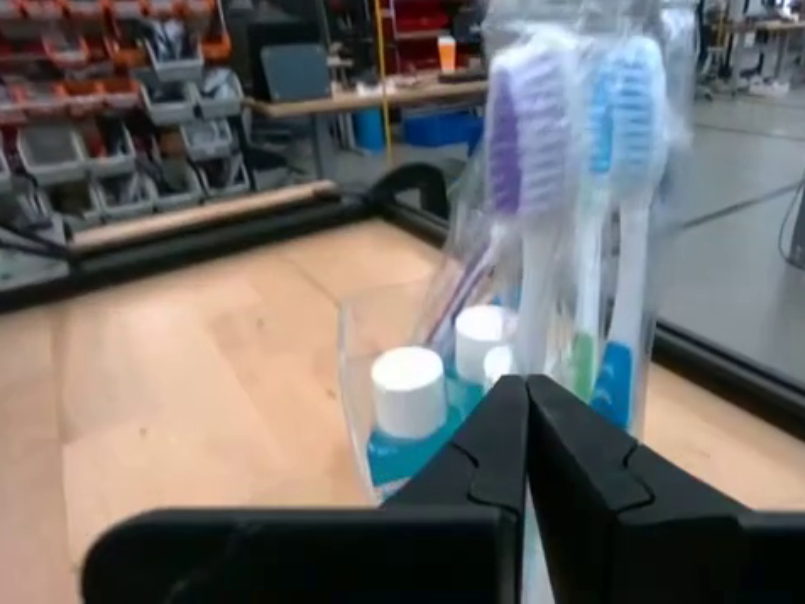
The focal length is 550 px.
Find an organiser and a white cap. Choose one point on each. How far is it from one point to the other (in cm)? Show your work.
Organiser: pixel (48, 141), depth: about 167.1 cm
White cap: pixel (408, 367), depth: about 17.5 cm
Difference in the image plane: about 138.2 cm
Depth difference = 167.1 - 17.5 = 149.6 cm
Distance = sqrt(difference in the image plane^2 + depth difference^2) = sqrt(138.2^2 + 149.6^2) = 203.7 cm
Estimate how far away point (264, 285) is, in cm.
45.0
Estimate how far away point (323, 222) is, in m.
0.555
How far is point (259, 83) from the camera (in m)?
1.924
